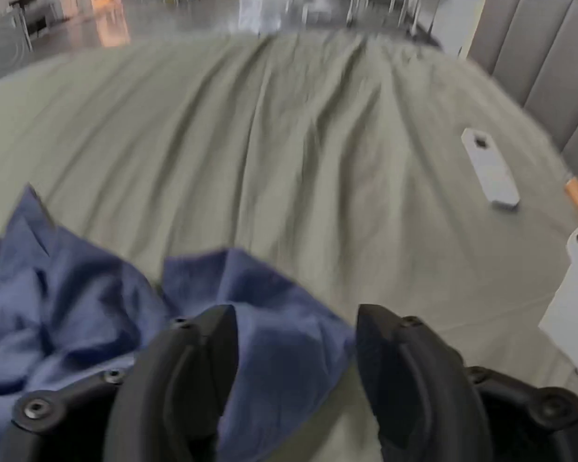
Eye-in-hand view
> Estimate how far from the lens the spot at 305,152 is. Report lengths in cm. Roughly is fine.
29 centimetres
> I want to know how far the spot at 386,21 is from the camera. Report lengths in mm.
2277 millimetres
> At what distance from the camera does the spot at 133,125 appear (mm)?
319 millimetres
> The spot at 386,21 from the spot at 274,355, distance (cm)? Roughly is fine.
346 centimetres
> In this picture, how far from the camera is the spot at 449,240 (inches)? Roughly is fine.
9 inches
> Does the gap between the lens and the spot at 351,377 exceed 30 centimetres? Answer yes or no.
No
